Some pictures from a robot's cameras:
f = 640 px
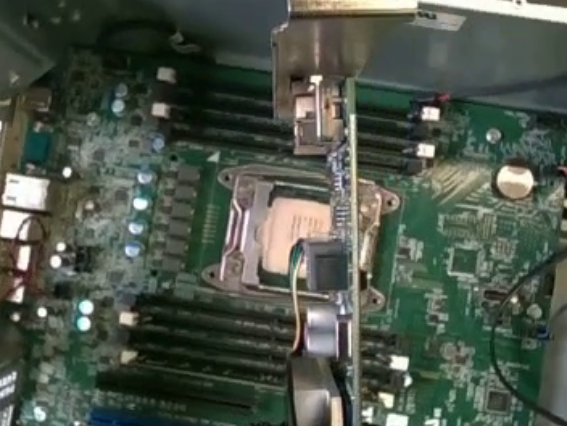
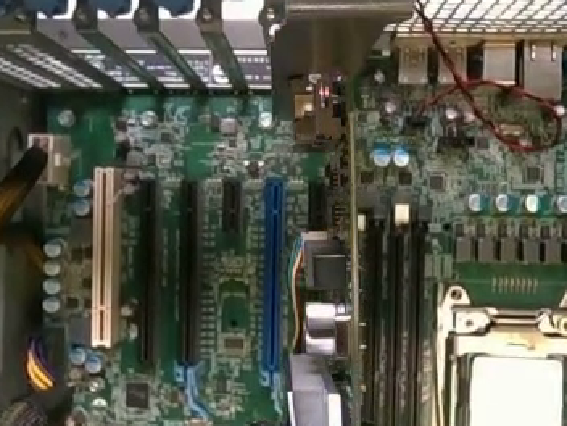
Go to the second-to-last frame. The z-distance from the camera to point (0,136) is 32.8 cm.
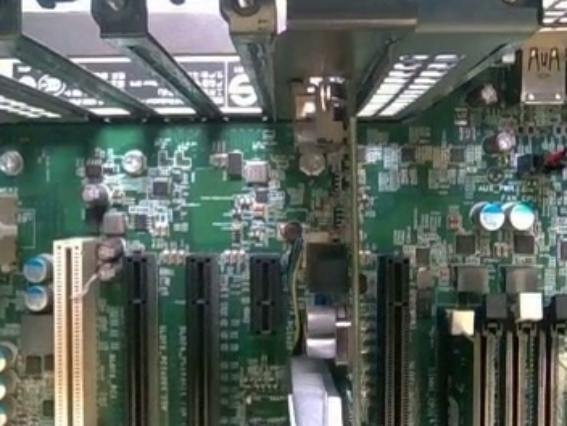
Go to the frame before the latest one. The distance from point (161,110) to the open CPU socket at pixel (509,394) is 21.6 cm.
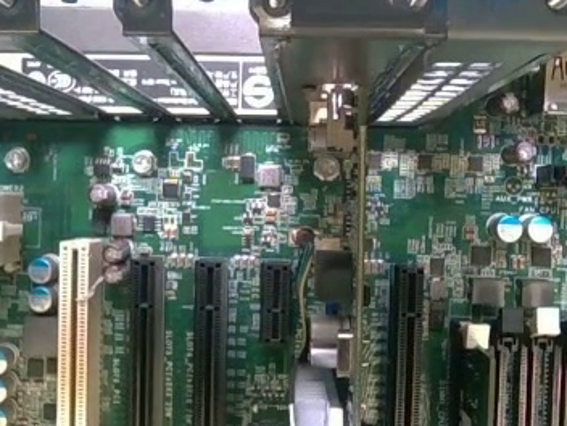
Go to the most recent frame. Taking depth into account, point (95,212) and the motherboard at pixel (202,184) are 3.6 cm apart.
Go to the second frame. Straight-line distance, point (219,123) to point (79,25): 11.6 cm.
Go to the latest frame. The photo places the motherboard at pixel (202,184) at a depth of 20.4 cm.
